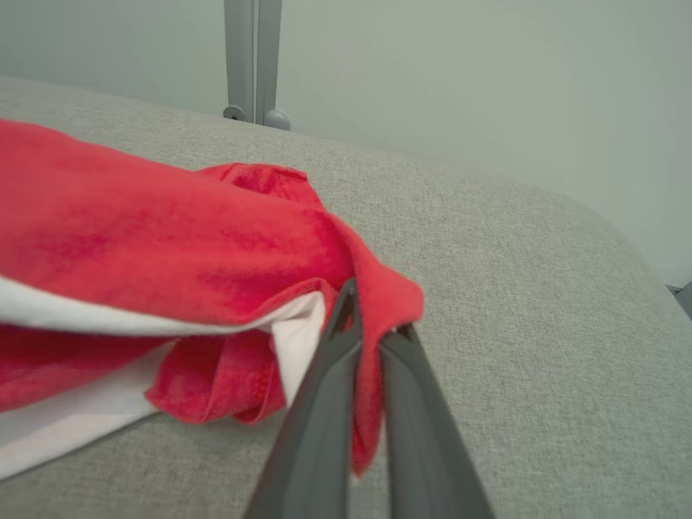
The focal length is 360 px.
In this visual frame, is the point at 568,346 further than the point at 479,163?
No

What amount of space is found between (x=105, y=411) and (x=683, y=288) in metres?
1.046

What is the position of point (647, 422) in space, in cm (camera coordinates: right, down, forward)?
(14.9, 8.1, 16.8)

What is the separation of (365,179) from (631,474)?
0.722 ft

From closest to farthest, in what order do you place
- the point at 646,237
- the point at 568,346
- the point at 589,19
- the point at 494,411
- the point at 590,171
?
the point at 494,411, the point at 568,346, the point at 589,19, the point at 590,171, the point at 646,237

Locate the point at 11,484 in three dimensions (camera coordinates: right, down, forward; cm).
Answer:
(-10.0, 6.7, 10.3)

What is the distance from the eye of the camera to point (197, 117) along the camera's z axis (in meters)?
0.288

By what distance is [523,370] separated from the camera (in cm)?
17.2

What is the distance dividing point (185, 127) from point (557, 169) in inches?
22.84

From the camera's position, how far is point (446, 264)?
212 millimetres

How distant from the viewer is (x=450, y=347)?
171 millimetres

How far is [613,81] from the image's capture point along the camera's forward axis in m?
0.483

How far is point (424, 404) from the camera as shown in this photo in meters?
0.062

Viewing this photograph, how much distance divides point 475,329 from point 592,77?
1.662 ft

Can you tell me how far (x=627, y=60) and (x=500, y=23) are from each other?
7.37 inches

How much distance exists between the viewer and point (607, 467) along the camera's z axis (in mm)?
147

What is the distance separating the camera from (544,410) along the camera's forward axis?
159 millimetres

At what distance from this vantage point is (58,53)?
510mm

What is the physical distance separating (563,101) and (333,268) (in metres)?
0.561

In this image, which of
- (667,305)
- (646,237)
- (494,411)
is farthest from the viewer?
(646,237)

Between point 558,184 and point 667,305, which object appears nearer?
point 667,305

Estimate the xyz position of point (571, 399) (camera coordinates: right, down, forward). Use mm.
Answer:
(108, 67, 166)

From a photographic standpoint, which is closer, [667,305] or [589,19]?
[667,305]
